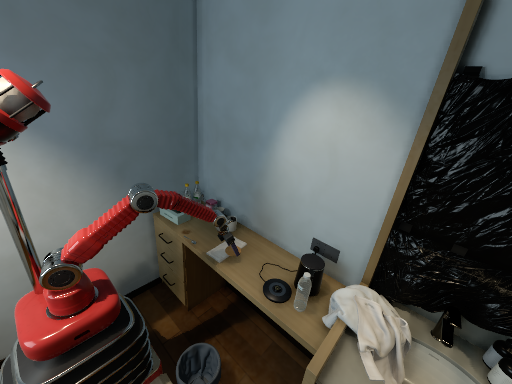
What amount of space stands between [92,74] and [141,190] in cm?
87.3

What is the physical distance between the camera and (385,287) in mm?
1084

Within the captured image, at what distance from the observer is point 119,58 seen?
131.2cm

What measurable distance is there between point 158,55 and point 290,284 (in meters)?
1.663

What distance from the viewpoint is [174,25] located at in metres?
1.471

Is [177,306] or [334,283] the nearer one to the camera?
[334,283]

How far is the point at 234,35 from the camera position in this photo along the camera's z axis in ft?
4.519

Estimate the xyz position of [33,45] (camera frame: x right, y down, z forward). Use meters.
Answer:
(-1.058, -0.696, 1.052)

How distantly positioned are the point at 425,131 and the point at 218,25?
1.374 meters

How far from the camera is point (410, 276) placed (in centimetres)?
98.0

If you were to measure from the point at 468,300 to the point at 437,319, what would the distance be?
20.9cm

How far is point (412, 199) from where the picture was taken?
93.8cm

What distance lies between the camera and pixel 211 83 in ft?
5.315

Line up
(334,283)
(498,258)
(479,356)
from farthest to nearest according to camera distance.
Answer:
(334,283), (479,356), (498,258)

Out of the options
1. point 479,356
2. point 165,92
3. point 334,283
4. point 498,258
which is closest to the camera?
point 498,258

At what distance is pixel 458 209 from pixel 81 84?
189.7 cm

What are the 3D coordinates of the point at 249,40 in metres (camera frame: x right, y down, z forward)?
(-0.039, -0.898, 1.313)

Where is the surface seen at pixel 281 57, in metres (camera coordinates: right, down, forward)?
(0.138, -0.730, 1.202)

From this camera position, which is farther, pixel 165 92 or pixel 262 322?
pixel 262 322

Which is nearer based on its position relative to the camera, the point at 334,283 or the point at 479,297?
the point at 479,297

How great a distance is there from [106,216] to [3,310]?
1142 mm

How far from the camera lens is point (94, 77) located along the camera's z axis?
125.7cm

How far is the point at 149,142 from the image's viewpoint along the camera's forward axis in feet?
5.262
